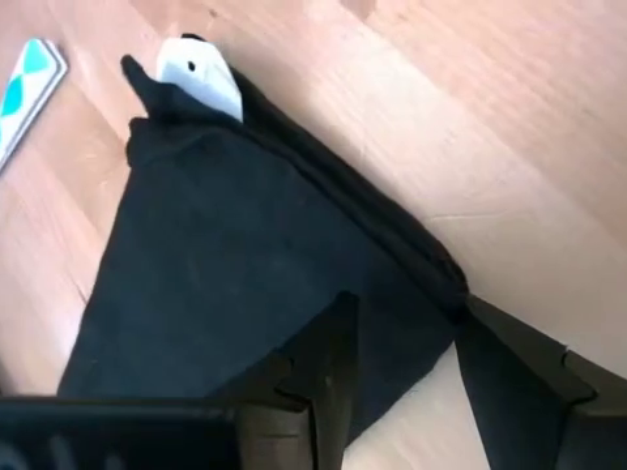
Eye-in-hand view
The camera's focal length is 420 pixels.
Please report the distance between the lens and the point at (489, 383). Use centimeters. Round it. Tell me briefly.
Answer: Roughly 8 cm.
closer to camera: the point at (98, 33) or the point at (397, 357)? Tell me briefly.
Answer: The point at (397, 357), I think.
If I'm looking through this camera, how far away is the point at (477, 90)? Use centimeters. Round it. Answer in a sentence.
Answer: It's roughly 10 cm from the lens.
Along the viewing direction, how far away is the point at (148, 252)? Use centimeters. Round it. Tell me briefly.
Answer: Roughly 17 cm.
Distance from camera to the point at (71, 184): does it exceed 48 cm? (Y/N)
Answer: N
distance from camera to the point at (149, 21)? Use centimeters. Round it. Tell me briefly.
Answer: Approximately 17 cm.
